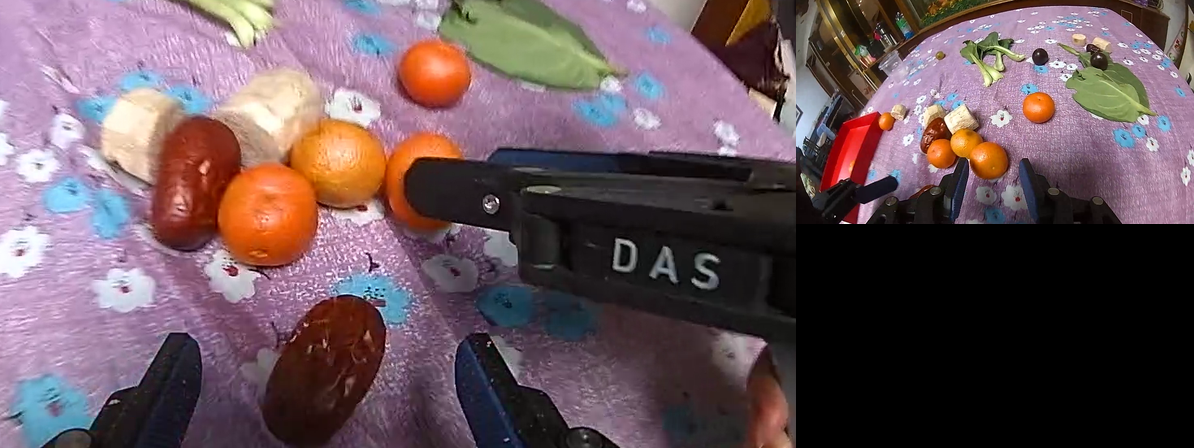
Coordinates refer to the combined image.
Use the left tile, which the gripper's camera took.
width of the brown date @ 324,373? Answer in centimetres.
The brown date @ 324,373: about 2.6 centimetres.
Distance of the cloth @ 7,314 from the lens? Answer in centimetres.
I'd say 13.9 centimetres.
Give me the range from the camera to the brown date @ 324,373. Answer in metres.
Its depth is about 0.122 metres.
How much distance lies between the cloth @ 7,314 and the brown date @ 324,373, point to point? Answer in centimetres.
10.8 centimetres or so.
